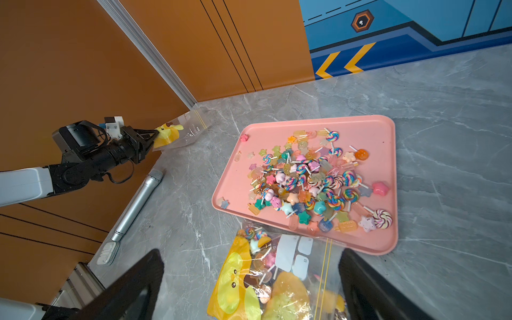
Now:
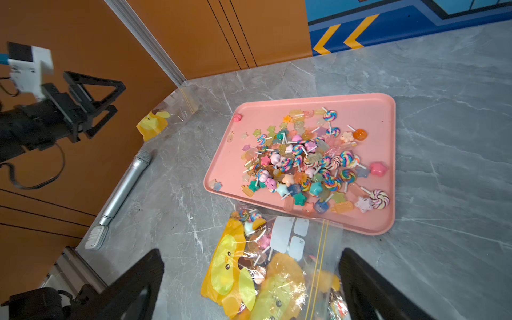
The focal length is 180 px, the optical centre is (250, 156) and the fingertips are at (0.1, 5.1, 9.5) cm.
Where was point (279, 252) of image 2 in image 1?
[283, 271]
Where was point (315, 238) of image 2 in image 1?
[319, 257]
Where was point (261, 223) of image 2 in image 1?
[266, 241]
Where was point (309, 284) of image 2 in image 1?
[314, 304]
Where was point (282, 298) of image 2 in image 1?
[286, 318]
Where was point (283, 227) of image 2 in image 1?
[288, 246]
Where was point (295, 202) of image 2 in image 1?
[299, 221]
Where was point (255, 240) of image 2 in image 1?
[260, 258]
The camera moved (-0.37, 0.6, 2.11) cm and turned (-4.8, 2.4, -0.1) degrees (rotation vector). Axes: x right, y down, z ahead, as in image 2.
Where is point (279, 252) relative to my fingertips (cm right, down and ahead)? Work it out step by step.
Same point in image 1: (283, 271)
Lens distortion: small
Corrected for the turn = (283, 271) rotated by (4.8, -2.4, 0.1) degrees = (274, 250)
Parallax in x = 274 - 279 = -5 px, too small to triangulate
Depth by eye ≈ 27.5 cm
Right of the camera ≈ 4.4 cm
Down from the camera ≈ 13.8 cm
From the fingertips = (right, down, depth) - fingertips = (4.4, 13.8, 27.5) - (0.1, 5.1, 9.5) = (4.3, 8.7, 18.0) cm
Between the fingers? no
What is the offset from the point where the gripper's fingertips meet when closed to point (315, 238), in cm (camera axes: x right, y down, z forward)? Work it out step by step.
Same point in image 1: (319, 257)
Lens distortion: small
Corrected for the turn = (319, 257) rotated by (4.8, -2.4, 0.1) degrees = (308, 237)
Parallax in x = 308 - 315 = -7 px, too small to triangulate
Depth by eye ≈ 26.9 cm
Right of the camera ≈ 9.8 cm
Down from the camera ≈ 11.5 cm
From the fingertips = (right, down, depth) - fingertips = (9.8, 11.5, 26.9) - (0.1, 5.1, 9.5) = (9.7, 6.4, 17.4) cm
Between the fingers? no
